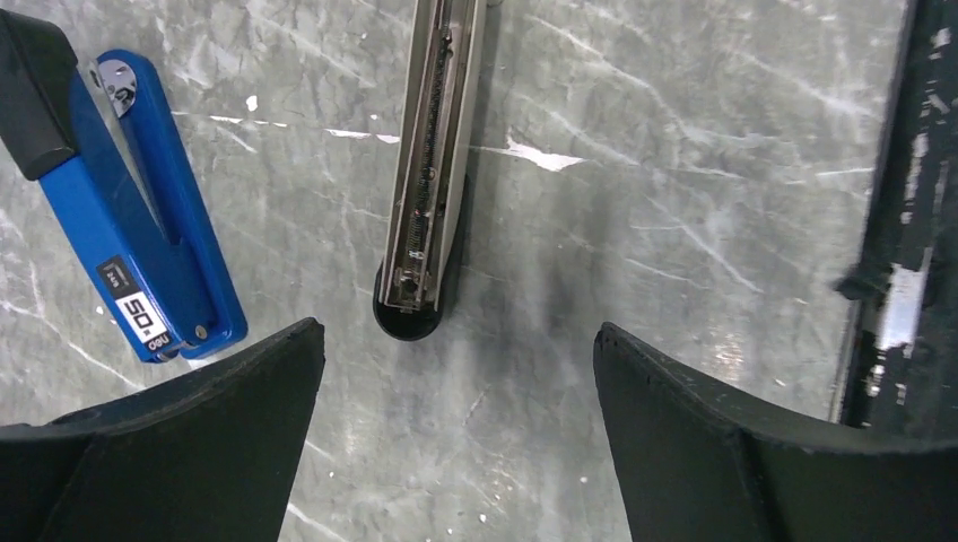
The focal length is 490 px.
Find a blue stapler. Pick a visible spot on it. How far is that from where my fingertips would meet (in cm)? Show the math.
Where the fingertips would meet: at (457, 331), depth ≈ 14.9 cm
Blue stapler: at (137, 244), depth ≈ 19.0 cm
Ahead = object depth − fingertip depth = 19.0 − 14.9 = 4.1 cm
Right of the fingertips ≈ -12.8 cm
Down from the fingertips ≈ -2.9 cm
Distance = √(ahead² + right² + down²) = √(4.1² + (-12.8)² + (-2.9)²) = 13.7 cm
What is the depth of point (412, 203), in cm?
17.0
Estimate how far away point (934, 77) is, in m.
0.169
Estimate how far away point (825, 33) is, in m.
0.177
